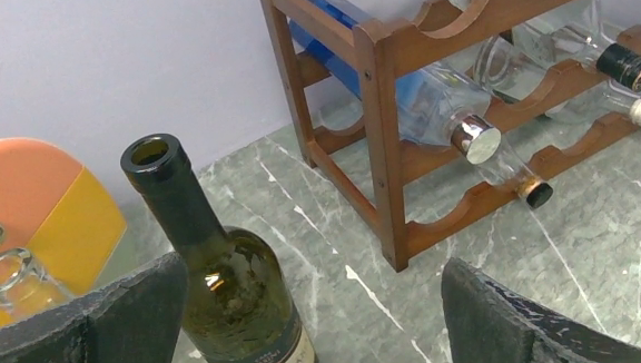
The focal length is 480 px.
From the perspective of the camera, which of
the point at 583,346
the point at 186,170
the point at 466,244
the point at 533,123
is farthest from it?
the point at 533,123

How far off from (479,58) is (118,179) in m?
0.51

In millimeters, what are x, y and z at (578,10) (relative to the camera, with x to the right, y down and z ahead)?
(255, -168, 474)

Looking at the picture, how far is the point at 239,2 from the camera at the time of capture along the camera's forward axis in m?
0.60

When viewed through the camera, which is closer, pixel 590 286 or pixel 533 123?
pixel 590 286

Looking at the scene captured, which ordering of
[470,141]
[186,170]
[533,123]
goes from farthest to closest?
[533,123] → [470,141] → [186,170]

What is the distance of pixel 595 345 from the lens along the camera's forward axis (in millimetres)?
78

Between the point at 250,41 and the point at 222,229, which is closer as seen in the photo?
the point at 222,229

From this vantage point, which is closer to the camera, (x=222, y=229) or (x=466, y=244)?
(x=222, y=229)

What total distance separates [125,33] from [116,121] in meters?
0.11

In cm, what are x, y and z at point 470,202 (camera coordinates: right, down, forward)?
(16.1, 2.2, 51.0)

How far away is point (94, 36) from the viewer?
0.54 m

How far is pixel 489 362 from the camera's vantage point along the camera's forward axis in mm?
100

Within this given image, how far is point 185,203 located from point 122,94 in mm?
403

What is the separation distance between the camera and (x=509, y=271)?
18.87 inches

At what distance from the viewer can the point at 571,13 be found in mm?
477

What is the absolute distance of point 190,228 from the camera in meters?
0.25

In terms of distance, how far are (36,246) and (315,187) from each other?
0.33 metres

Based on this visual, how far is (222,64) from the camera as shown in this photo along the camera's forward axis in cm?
63.4

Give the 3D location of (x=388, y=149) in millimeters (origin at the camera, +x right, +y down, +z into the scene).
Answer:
(56, -25, 391)

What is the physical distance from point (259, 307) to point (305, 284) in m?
0.23

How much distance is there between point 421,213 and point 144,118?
365 mm

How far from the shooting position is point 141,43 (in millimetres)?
572
